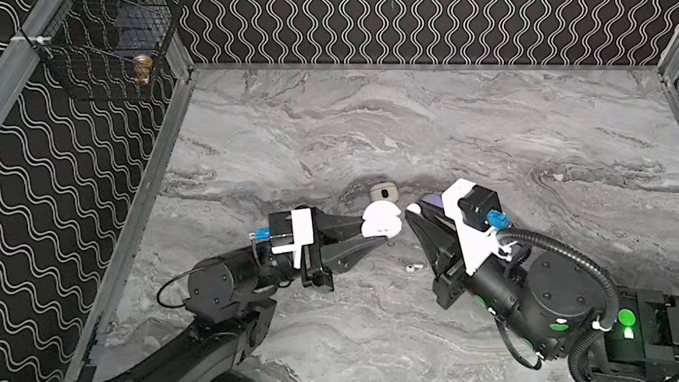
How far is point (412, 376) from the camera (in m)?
0.807
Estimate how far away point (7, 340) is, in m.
0.710
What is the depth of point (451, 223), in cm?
48.4
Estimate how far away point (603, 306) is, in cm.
41.1
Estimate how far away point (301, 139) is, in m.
1.100
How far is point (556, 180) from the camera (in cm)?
103.9
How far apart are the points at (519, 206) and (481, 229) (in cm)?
56.5
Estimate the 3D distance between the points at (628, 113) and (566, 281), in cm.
83.7
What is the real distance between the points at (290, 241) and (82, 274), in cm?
56.2
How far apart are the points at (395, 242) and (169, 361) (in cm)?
27.3
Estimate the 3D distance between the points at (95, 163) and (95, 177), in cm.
2.6
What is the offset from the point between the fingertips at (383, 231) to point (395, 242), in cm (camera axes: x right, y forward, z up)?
1.5, 0.2, -1.4
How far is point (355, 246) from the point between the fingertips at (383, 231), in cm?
3.9
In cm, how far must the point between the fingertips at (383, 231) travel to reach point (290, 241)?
12.3
